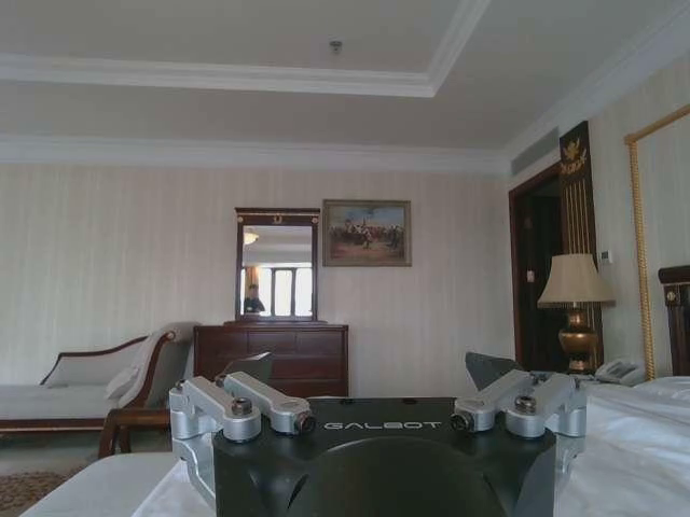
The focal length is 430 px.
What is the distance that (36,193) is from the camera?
11.889 feet

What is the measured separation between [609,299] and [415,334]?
1663 mm

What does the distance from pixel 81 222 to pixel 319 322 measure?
7.322 feet

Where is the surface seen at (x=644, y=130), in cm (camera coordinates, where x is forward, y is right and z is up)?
(236.6, 166.7, 75.0)

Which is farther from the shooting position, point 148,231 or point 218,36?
point 148,231

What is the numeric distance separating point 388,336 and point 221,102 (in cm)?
232.6

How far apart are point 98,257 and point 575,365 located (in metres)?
3.73

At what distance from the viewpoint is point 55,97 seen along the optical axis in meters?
2.95

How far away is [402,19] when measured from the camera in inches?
94.78

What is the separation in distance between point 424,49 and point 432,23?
245mm

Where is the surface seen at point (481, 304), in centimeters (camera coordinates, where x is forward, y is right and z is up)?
(387.8, 122.4, -36.7)

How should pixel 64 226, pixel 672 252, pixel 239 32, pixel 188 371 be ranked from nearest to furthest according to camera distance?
pixel 672 252 → pixel 239 32 → pixel 188 371 → pixel 64 226

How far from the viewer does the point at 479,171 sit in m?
4.05

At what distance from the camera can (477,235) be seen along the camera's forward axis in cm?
396.1

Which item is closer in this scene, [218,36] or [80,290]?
[218,36]

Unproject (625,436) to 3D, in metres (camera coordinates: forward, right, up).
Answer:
(1.149, 0.760, -0.472)

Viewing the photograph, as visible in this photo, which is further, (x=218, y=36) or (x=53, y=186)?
(x=53, y=186)

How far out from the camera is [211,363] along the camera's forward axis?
10.361 feet

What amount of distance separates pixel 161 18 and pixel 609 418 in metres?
2.81

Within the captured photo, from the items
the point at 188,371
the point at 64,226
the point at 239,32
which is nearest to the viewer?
the point at 239,32

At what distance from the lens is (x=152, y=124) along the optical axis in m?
3.39

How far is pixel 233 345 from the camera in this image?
10.454 ft

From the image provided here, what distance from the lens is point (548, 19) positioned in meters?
2.26
